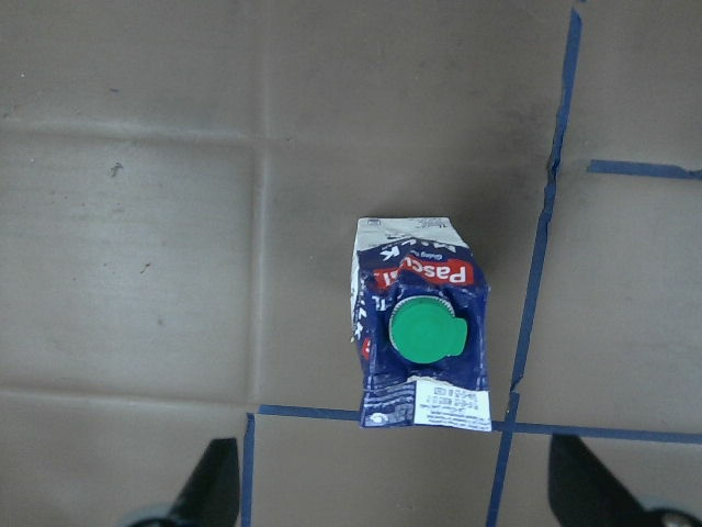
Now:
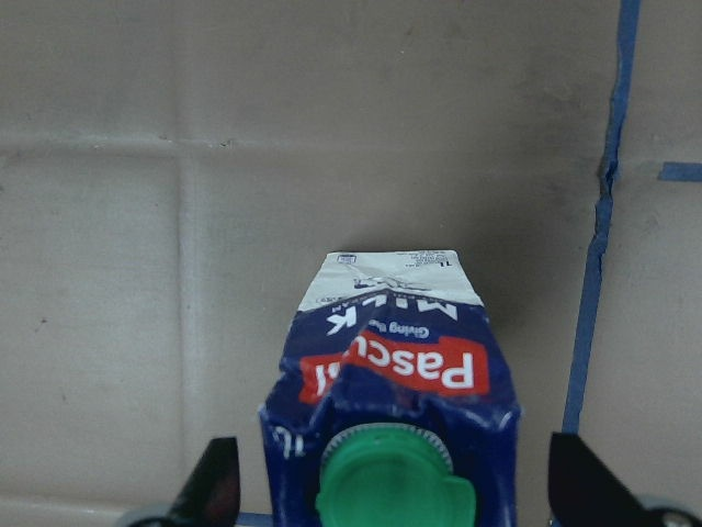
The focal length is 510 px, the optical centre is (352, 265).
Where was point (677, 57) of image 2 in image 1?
[601, 89]
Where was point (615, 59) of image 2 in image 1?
[560, 89]
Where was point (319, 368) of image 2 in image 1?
[385, 274]
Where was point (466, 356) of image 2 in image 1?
[462, 268]
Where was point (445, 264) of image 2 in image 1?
[442, 226]
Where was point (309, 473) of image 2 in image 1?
[386, 319]
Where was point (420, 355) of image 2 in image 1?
[438, 267]
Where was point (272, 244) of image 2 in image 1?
[319, 211]
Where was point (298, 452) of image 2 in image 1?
[382, 308]
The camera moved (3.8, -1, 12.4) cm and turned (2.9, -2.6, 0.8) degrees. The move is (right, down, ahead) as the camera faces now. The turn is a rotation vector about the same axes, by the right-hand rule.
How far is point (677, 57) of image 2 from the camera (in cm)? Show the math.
In image 1: (601, 89)
Lens distortion: small
Without the rotation = (601, 89) rotated by (-2.9, 2.6, -0.8) degrees = (624, 110)
Parallax in x = 624 - 677 = -53 px
Pixels from centre = 624 - 352 = 272 px
Depth = (focal length · move right - pixels from centre · move ahead) / parallax = (510 · 3.8 - 272 · 12.4) / (-53) = (1938 - 3372.8) / (-53) = -1434.8 / (-53) = 27.1 cm
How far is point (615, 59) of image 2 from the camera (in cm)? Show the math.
In image 1: (560, 89)
Lens distortion: small
Without the rotation = (560, 89) rotated by (-2.9, 2.6, -0.8) degrees = (582, 111)
Parallax in y = 111 - 59 = 52 px
Pixels from centre = 111 - 265 = -154 px
Depth = (focal length · move down - pixels from centre · move ahead) / parallax = (510 · (-1) - (-154) · 12.4) / 52 = (-510 - (-1909.6)) / 52 = 1399.6 / 52 = 26.9 cm
